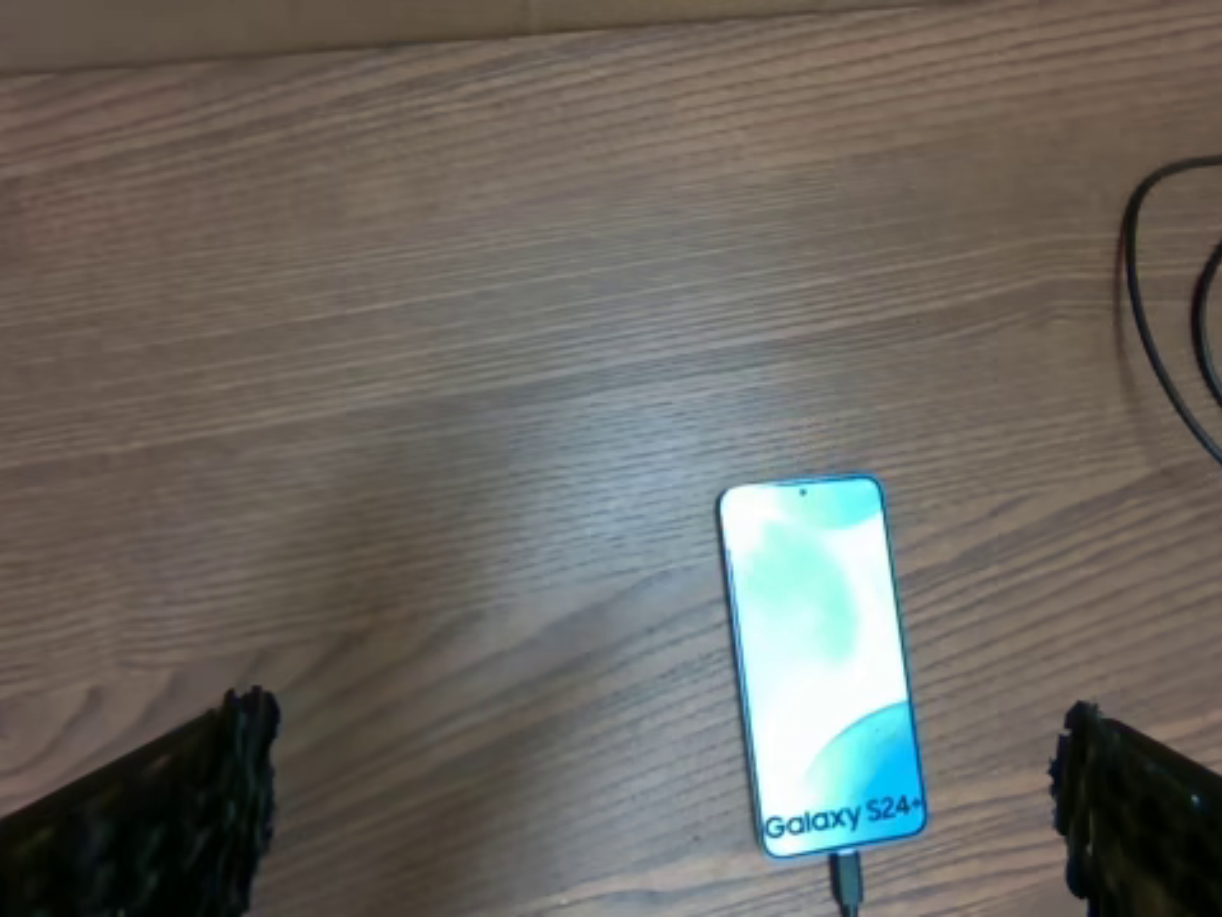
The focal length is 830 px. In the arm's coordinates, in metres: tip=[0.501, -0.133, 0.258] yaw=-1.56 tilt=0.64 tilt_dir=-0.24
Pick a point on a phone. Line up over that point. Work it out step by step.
Phone: pixel (833, 747)
Going straight down, the gripper lands at: (556, 637)
Offset right in the picture ~ 0.119 m
Offset up in the picture ~ -0.046 m
Picture right, in the arm's axes = (cos(yaw), sin(yaw)) = (cos(-1.56), sin(-1.56)) = (0.011, -1.000)
Picture up, in the arm's axes = (-sin(yaw), cos(yaw)) = (1.000, 0.011)
Move = offset right * picture right + offset up * picture up = 0.119 * (0.011, -1.000) + (-0.046) * (1.000, 0.011) = (-0.045, -0.120) m
Target = tip + move = (0.501, -0.133) + (-0.045, -0.120) = (0.456, -0.253) m
Distance to move = sqrt((-0.045)**2 + (-0.120)**2) = 0.128 m
Lined up before moving (within 0.02 m)? 0.128 >= 0.02, so no
